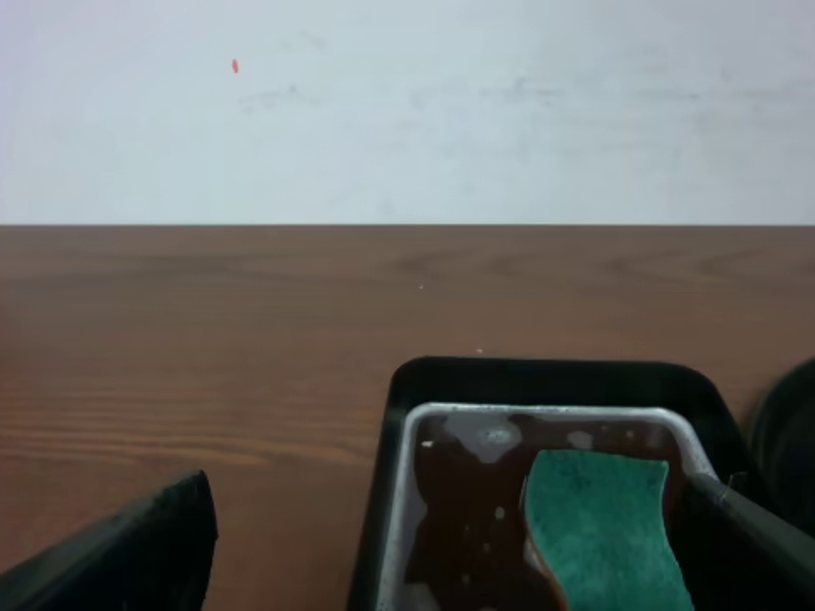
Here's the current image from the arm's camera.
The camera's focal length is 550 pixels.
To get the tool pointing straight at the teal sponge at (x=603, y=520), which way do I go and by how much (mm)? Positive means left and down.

-71, +123

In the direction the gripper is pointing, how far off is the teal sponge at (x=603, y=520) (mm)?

109

